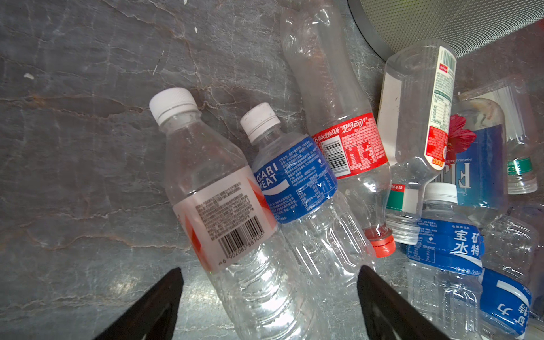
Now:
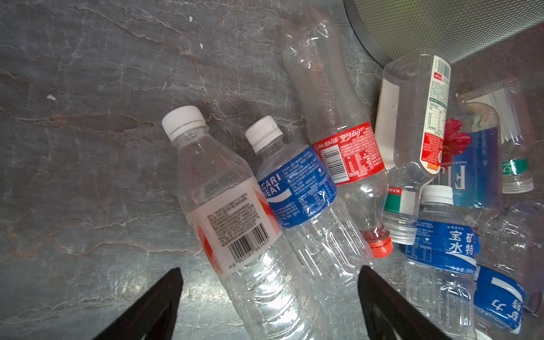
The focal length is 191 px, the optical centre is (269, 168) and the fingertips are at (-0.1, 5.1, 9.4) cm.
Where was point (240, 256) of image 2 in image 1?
[232, 251]
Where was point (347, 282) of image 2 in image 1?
[347, 283]
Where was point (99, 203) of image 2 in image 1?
[78, 193]
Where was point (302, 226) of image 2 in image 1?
[300, 221]
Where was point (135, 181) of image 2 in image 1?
[120, 170]
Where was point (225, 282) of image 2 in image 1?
[215, 281]
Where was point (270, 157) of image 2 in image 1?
[266, 147]
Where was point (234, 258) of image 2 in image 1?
[225, 254]
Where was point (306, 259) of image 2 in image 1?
[304, 258]
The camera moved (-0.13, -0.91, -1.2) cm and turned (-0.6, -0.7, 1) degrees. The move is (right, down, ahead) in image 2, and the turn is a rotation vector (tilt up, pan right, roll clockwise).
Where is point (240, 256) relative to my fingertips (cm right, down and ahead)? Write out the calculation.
Same point in image 1: (232, 251)
Lens distortion: small
Corrected for the turn = (232, 251) rotated by (0.6, 0.7, -1) degrees = (236, 249)
Parallax in y = 249 - 256 = -7 px, too small to triangulate
Estimated depth ≈ 13.4 cm
Right of the camera ≈ -2.0 cm
Down from the camera ≈ 5.7 cm
From the fingertips = (right, down, depth) - fingertips = (-2.0, 5.7, 13.4) - (-0.1, 5.1, 9.4) = (-1.9, 0.6, 4.0) cm
Is that point where the fingertips would close? no
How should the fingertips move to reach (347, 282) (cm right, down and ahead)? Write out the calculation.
Same point in image 1: (347, 283)
Lens distortion: small
Corrected for the turn = (347, 283) rotated by (0.6, 0.7, -1) degrees = (351, 279)
Parallax in x = 351 - 347 = 4 px, too small to triangulate
Estimated depth ≈ 16.1 cm
Right of the camera ≈ 6.5 cm
Down from the camera ≈ 9.0 cm
From the fingertips = (right, down, depth) - fingertips = (6.5, 9.0, 16.1) - (-0.1, 5.1, 9.4) = (6.6, 3.9, 6.7) cm
Is that point where the fingertips would close? no
